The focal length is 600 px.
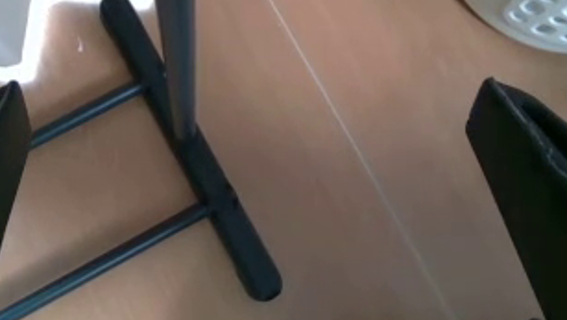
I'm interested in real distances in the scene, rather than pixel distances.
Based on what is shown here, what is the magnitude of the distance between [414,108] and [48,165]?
453 mm

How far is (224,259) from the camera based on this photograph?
0.706m

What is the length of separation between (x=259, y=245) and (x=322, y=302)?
0.100 meters

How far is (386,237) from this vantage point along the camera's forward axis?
74.0 centimetres

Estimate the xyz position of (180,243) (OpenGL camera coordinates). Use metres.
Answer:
(-0.122, -0.097, -0.702)

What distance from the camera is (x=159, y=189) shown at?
27.98 inches

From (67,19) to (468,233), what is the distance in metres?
0.557

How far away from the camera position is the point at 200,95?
74.2 cm

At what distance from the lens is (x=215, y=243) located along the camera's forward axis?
2.319 ft

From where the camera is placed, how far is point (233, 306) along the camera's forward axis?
0.700m

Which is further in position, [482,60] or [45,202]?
[482,60]

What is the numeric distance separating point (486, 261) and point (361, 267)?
0.149 meters

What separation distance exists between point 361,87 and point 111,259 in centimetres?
36.7

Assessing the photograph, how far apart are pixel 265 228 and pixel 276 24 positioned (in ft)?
0.847

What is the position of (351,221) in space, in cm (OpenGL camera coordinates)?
(7.8, -7.1, -73.8)

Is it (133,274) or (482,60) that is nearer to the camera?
(133,274)

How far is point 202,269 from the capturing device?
70.2 centimetres

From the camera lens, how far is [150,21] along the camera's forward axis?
74.4 cm

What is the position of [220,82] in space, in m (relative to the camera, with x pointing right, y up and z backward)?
(-0.080, 0.097, -0.748)

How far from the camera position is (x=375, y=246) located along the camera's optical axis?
2.415 ft
